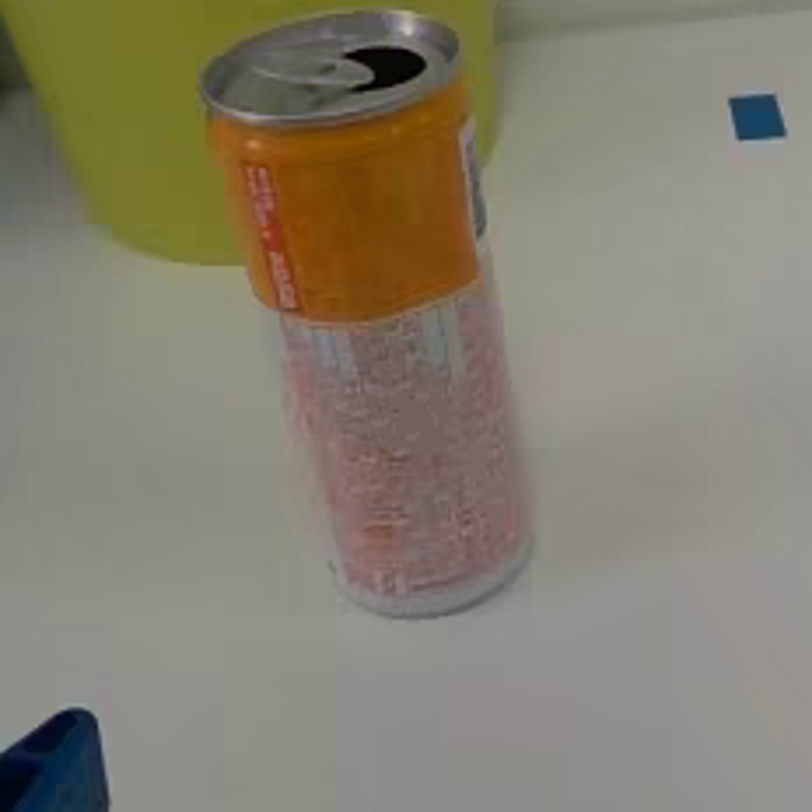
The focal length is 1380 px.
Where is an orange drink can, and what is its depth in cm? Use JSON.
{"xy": [355, 190], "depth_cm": 25.7}
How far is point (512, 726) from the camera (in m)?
0.30
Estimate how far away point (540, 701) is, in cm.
30.4
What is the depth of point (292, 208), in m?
0.26
